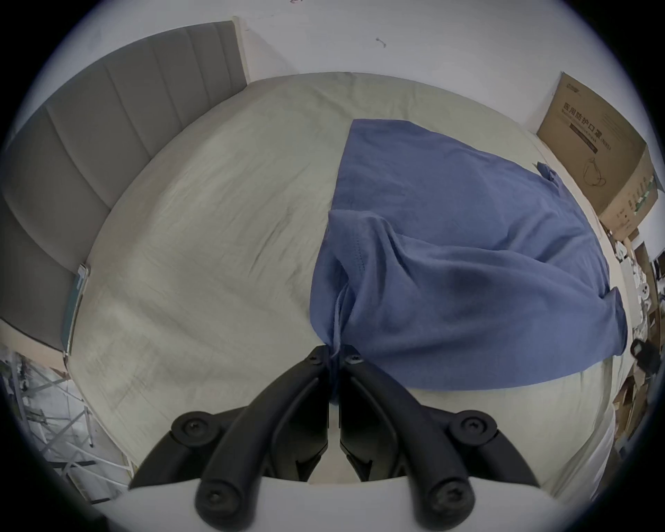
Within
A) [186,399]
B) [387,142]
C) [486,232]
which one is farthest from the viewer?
[387,142]

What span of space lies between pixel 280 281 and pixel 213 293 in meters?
0.060

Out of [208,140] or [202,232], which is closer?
[202,232]

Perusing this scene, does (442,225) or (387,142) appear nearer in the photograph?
(442,225)

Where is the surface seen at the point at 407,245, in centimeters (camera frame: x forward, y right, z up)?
(15.8, 6.3, 1.8)

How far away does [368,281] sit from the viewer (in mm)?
140

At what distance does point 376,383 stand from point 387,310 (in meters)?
0.072

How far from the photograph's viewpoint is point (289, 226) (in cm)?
17.1

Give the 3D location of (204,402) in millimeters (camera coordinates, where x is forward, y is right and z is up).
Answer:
(104, -96, -102)

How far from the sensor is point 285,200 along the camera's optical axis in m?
0.186

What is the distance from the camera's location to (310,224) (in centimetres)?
17.1

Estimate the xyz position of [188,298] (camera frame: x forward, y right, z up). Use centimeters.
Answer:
(14.2, -12.6, -2.7)

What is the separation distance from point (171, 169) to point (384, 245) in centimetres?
37.8

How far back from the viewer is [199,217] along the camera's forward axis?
0.183 meters

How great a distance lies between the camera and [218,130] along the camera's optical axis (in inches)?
11.68

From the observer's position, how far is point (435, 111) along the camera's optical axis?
333mm

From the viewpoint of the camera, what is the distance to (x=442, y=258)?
0.495ft

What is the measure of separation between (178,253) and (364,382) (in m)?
0.205

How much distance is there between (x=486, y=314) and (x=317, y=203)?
0.592ft

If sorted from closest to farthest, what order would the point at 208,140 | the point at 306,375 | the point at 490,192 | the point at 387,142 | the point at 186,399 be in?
1. the point at 306,375
2. the point at 186,399
3. the point at 490,192
4. the point at 387,142
5. the point at 208,140

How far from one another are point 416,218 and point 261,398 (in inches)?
7.18

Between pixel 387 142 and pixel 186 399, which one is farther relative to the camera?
pixel 387 142

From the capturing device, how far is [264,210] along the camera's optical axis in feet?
0.596
